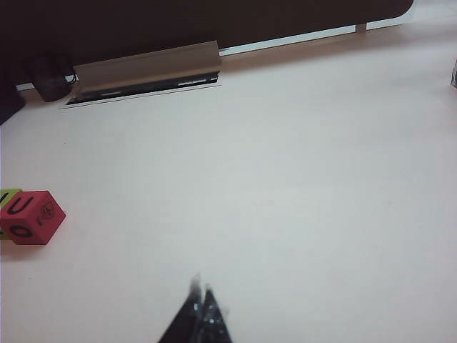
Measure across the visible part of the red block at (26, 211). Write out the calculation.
Physical span ≈ 7.2 cm
Edges: (13, 198), (50, 237)
Span in the image = √((50 - 13)² + (237 - 198)²) = 54 px
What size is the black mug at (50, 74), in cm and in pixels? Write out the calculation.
Physical span ≈ 10.1 cm
Edges: (33, 83), (71, 64)
Span in the image = √((71 - 33)² + (83 - 64)²) = 42 px
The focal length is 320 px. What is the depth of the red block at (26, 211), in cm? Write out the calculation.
Depth = focal length · physical span / span in the image = 320 · 7.2 / 54 = 42.7 cm
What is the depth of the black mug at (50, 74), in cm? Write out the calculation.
Depth = focal length · physical span / span in the image = 320 · 10.1 / 42 = 77.0 cm
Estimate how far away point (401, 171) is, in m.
0.40
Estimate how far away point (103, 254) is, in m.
0.40
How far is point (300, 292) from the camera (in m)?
0.31
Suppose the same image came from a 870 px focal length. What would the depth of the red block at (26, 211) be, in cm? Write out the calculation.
Depth = focal length · physical span / span in the image = 870 · 7.2 / 54 = 116.0 cm
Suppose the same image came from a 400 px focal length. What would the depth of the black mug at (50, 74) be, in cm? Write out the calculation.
Depth = focal length · physical span / span in the image = 400 · 10.1 / 42 = 96.2 cm
